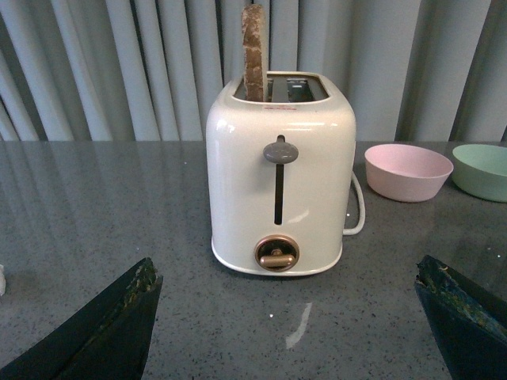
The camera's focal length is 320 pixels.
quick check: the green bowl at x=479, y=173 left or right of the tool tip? right
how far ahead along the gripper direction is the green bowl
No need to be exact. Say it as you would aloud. twelve inches
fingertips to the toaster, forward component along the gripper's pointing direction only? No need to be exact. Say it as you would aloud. five inches
